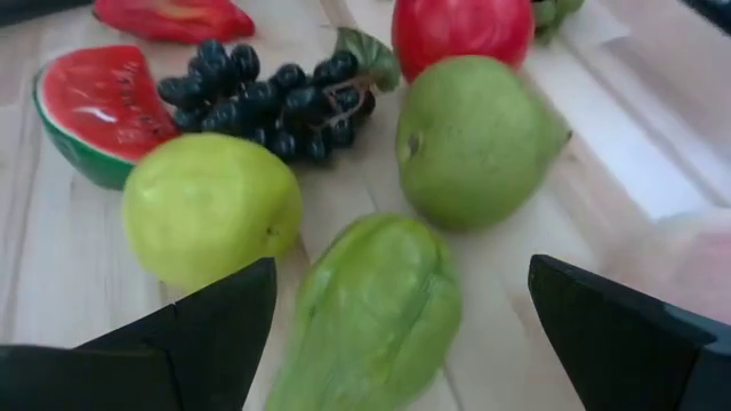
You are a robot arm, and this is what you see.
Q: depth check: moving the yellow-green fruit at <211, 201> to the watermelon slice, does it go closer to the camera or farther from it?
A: Farther
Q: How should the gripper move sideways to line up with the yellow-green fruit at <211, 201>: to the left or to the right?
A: Left
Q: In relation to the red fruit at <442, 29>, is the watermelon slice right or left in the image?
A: Left
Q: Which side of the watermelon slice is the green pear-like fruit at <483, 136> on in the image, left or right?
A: Right
